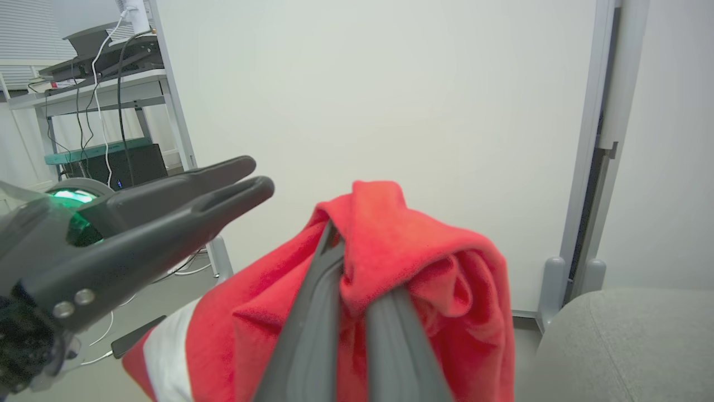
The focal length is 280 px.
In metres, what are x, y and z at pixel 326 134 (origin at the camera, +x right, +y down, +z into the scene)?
(-0.067, -0.160, 0.669)

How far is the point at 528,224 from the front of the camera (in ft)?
1.992

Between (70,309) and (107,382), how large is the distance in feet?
3.099

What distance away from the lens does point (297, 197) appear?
76.0 centimetres

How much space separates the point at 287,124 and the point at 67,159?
1.468 meters

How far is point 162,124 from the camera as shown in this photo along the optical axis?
1983mm

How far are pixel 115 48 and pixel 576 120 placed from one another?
4.630 ft

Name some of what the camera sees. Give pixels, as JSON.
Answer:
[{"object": "cloth", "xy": [440, 263]}]

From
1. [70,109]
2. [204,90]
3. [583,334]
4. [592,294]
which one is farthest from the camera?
[70,109]

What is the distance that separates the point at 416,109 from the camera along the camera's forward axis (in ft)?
1.933

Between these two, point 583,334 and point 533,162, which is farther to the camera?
point 533,162

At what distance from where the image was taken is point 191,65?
0.711 m

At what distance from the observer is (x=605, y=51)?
0.460 m

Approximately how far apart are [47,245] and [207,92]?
0.766 m

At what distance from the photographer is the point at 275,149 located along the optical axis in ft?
2.381

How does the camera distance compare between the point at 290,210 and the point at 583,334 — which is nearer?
the point at 583,334

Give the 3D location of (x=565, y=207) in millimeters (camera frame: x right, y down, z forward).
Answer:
(454, 17, 572)

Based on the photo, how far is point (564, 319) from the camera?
1.257ft
